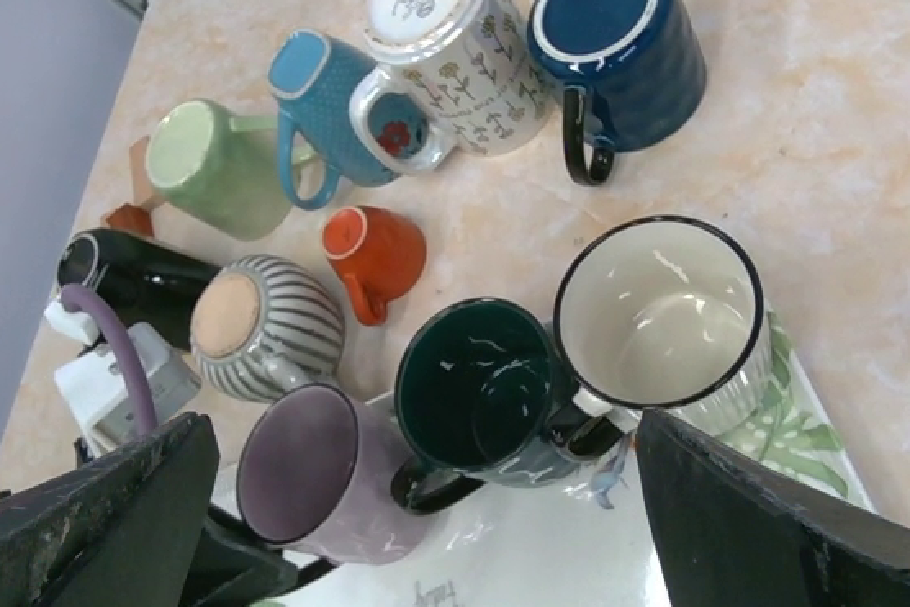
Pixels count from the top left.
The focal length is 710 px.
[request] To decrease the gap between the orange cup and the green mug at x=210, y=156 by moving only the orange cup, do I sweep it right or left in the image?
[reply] Left.
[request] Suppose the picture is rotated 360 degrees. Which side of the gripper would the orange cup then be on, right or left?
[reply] Left.
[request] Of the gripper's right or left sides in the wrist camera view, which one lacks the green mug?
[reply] Right.
